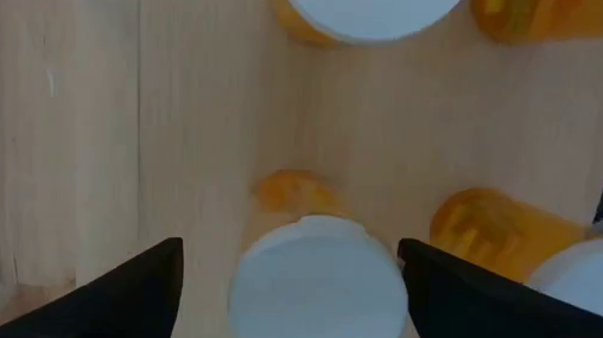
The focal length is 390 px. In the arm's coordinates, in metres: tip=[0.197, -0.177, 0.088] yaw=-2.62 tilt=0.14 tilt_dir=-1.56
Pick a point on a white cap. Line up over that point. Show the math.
White cap: at (318, 295)
Spot straight below the gripper: (296, 257)
Gap right in the picture ~ 0.002 m
Gap up in the picture ~ -0.001 m
Picture right, in the arm's axes = (cos(yaw), sin(yaw)) = (cos(-2.62), sin(-2.62)) = (-0.867, -0.498)
Picture up, in the arm's axes = (-sin(yaw), cos(yaw)) = (0.498, -0.867)
Move = gap right * picture right + gap up * picture up = 0.002 * (-0.867, -0.498) + (-0.001) * (0.498, -0.867) = (-0.002, 0.000) m
New position = tip + move = (0.197, -0.177) + (-0.002, 0.000) = (0.195, -0.177) m
Distance to move = sqrt((-0.002)**2 + 0.000**2) = 0.002 m
Lined up before moving (within 0.02 m)? 0.002 < 0.02, so yes
